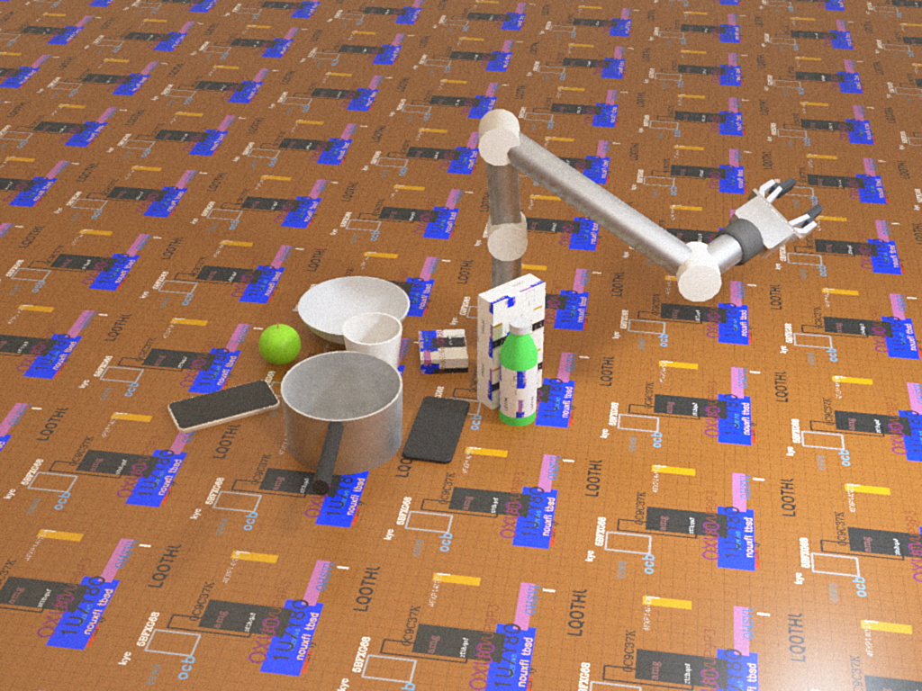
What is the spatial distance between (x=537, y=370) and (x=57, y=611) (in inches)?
30.41

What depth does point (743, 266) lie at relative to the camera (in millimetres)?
2374

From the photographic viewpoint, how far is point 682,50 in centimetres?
321.2

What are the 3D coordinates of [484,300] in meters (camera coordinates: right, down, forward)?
(0.034, -0.063, 1.936)

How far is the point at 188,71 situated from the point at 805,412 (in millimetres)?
1725

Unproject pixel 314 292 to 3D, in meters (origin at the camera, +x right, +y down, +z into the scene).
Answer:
(-0.238, -0.086, 2.225)

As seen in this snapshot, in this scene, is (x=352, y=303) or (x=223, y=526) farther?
(x=352, y=303)

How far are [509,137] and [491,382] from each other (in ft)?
1.168

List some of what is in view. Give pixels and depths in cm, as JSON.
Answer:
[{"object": "box", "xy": [497, 330], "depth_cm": 195.2}, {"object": "bowl", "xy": [348, 302], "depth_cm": 224.9}]

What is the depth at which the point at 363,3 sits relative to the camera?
3483 mm

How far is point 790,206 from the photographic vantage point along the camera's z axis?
100.82 inches

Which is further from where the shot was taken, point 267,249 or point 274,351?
point 267,249

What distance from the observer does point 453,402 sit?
2.026m

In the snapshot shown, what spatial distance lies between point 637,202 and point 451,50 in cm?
84.5

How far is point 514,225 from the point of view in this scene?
6.667ft

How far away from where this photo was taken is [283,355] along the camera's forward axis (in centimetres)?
209.2

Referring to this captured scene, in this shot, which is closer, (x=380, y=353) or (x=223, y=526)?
(x=223, y=526)

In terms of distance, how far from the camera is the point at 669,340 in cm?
218.0
